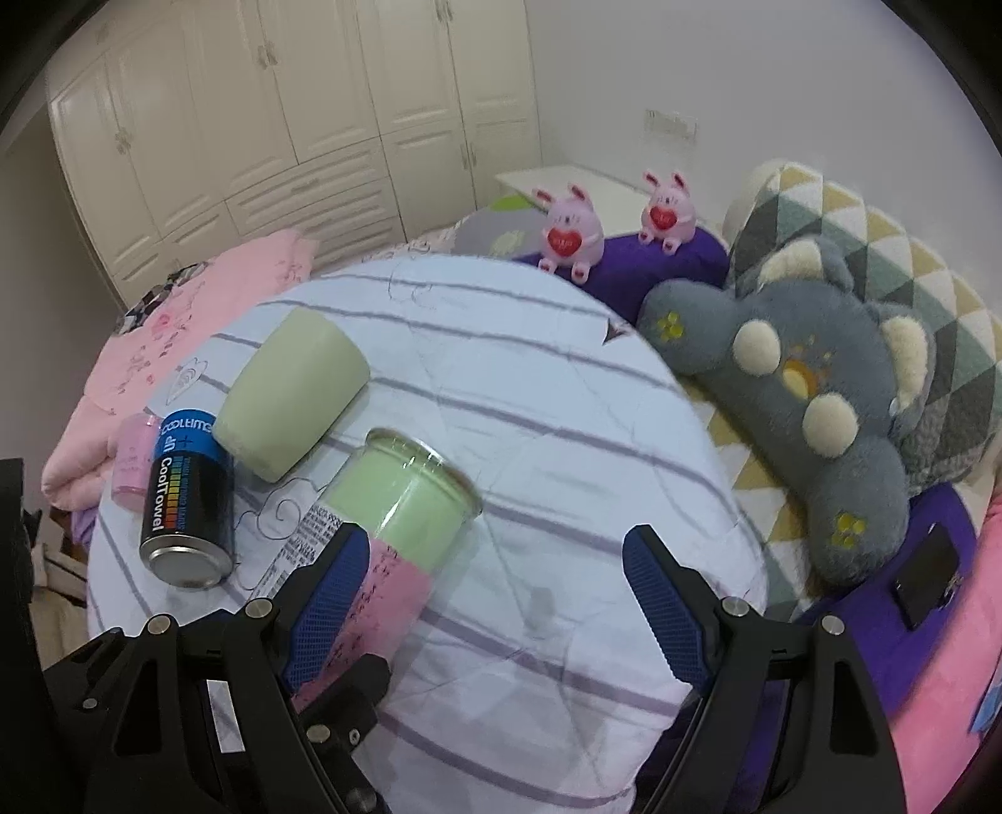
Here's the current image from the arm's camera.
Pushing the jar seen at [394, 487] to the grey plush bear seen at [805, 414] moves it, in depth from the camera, farther
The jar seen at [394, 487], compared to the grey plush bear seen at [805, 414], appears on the left side in the image.
